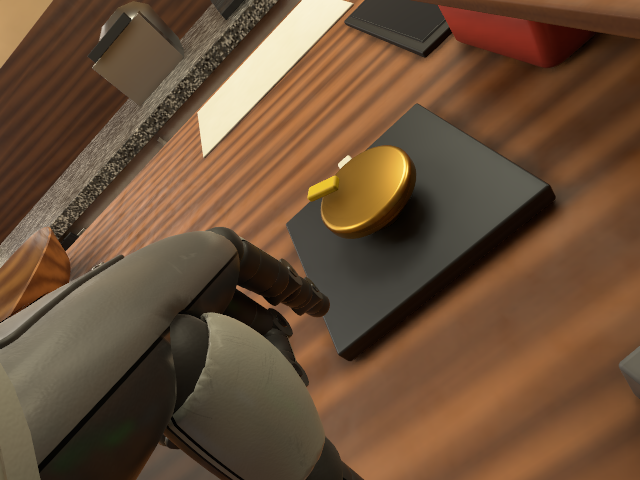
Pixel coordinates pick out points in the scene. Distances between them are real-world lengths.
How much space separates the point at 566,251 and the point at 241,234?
32.7 cm

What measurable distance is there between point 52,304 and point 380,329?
0.208 meters

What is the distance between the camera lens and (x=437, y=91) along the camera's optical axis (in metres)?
0.361

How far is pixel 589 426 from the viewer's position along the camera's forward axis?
16.8cm

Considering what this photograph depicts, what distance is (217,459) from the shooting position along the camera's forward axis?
0.241ft

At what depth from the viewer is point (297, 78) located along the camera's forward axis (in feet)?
1.984

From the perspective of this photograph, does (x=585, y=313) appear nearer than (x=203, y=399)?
No

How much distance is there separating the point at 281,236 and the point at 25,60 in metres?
2.199

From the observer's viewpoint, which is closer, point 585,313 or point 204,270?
point 204,270

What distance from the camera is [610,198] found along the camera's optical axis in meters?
0.212

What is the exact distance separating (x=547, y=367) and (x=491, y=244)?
0.245 feet

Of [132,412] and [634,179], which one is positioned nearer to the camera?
[132,412]

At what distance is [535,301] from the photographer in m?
0.209

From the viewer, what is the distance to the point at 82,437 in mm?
51

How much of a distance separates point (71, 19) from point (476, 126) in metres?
2.225

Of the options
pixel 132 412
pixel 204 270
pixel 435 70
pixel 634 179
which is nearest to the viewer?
pixel 132 412

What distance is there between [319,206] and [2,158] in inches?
96.42

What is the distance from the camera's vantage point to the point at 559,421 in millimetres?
175

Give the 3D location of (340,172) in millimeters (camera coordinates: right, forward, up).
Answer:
(16, 310, 52)

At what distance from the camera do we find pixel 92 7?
1869mm

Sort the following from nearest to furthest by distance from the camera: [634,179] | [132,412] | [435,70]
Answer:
1. [132,412]
2. [634,179]
3. [435,70]

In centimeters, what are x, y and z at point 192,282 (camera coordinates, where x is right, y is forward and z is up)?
(-2.7, 8.5, -0.9)

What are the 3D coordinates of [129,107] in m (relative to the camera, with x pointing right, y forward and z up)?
(-0.803, 1.701, 0.559)
